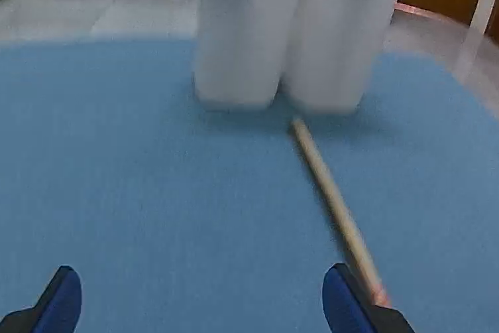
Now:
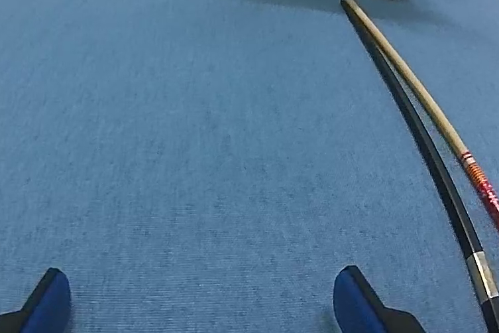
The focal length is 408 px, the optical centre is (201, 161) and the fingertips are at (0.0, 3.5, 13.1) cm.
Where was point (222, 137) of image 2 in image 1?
[166, 280]
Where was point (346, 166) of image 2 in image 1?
[277, 295]
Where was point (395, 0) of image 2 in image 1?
[344, 115]
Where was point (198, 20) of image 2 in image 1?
[149, 148]
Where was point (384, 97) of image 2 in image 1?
[320, 233]
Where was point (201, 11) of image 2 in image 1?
[152, 139]
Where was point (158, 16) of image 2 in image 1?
[113, 149]
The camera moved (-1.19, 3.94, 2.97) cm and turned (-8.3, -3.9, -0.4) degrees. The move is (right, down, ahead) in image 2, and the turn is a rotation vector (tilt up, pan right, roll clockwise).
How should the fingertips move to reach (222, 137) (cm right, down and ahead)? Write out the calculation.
Match in image 1: (166, 280)
Lens distortion: small
With the camera's turn undone = (166, 280) rotated by (8.3, 3.9, 0.4) degrees = (194, 218)
Parallax in y = 218 − 137 = 81 px
Pixels from centre = 218 − 161 = 57 px
Depth = (focal length × move down − pixels from centre × move ahead) ÷ parallax = (408 × 3.94 − 57 × 2.97) ÷ 81 = (1607.52 − 169.29) ÷ 81 = 1438.23 ÷ 81 = 17.8 cm
Right of the camera = (x − centre x) × depth ÷ focal length = (222 − 201) × 17.8 ÷ 408 = 0.9 cm
Down from the camera = (y − centre y) × depth ÷ focal length = (137 − 161) × 17.8 ÷ 408 = -1.0 cm
Offset = (right, down, depth) − fingertips = (0.9, -1.0, 17.8) − (0.0, 3.5, 13.1) = (0.9, -4.5, 4.7) cm
Would closing now pinch that exact spot? no
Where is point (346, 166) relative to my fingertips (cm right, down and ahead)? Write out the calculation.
Match in image 1: (277, 295)
Lens distortion: too large to triangulate
Depth ≈ 16.3 cm
Right of the camera ≈ 6.1 cm
Down from the camera ≈ 0.2 cm
Offset = (right, down, depth) − fingertips = (6.1, 0.2, 16.3) − (0.0, 3.5, 13.1) = (6.1, -3.3, 3.2) cm
Would closing now pinch that exact spot? no
